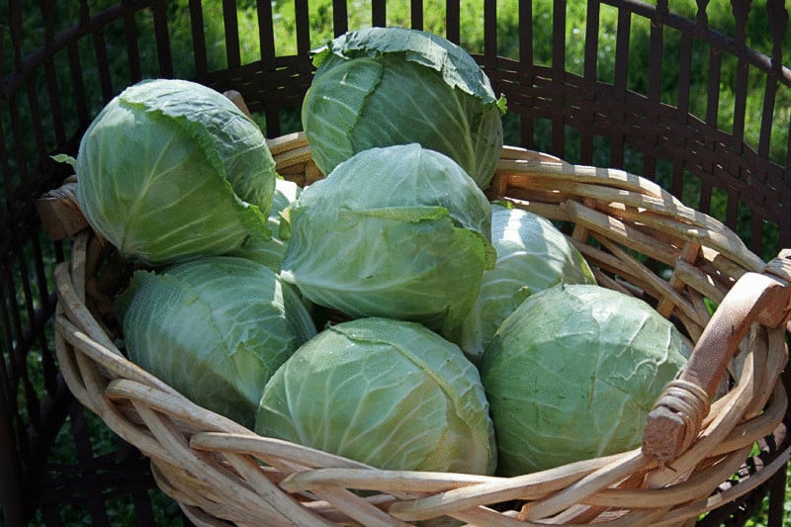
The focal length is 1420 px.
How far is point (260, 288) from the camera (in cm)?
112.1
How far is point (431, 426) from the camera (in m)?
0.97
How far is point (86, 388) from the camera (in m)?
1.04
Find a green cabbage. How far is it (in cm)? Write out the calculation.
Location: (382, 399)
Edge pixels: (271, 380), (490, 421)
Span in the image = √((490 − 271)² + (421 − 380)²) = 223 px
Real span ≈ 15.5 cm
Distance = focal length × real span ÷ span in the image = 1420 × 15.5 ÷ 223 = 98.7 cm
